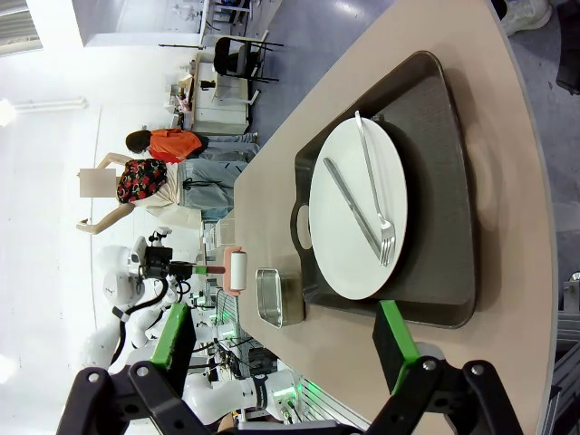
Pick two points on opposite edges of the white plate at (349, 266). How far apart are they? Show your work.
Physical size ≈ 23.3 cm
Edge pixels: (358, 132), (358, 299)
Apparent size = 299 - 132 = 167 px
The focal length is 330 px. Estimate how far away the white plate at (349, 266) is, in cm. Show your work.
Depth = focal length * physical size / apparent size = 330 * 23.3 / 167 = 46.0 cm
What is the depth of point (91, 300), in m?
4.06
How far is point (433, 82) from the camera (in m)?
0.32
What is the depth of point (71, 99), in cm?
399.6
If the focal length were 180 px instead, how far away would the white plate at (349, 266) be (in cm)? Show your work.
Depth = focal length * physical size / apparent size = 180 * 23.3 / 167 = 25.1 cm
